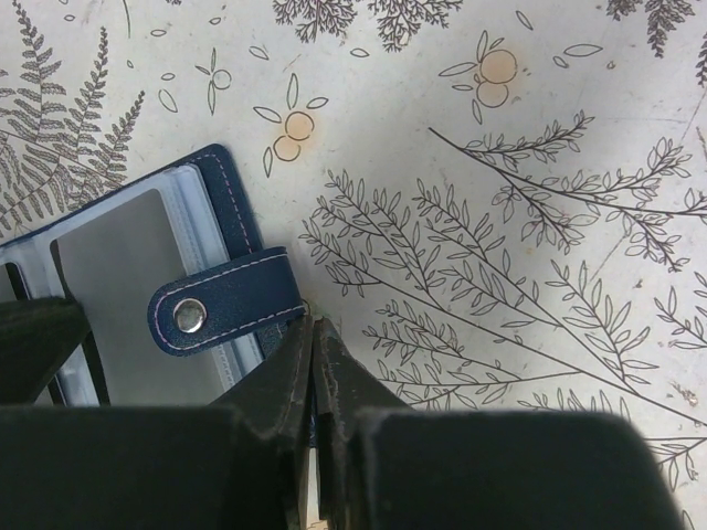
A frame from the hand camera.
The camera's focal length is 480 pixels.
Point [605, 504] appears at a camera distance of 1.2 inches.
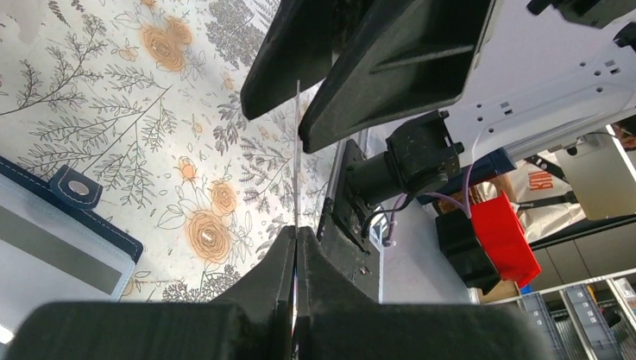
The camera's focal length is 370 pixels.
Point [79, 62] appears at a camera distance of 9.5 inches.
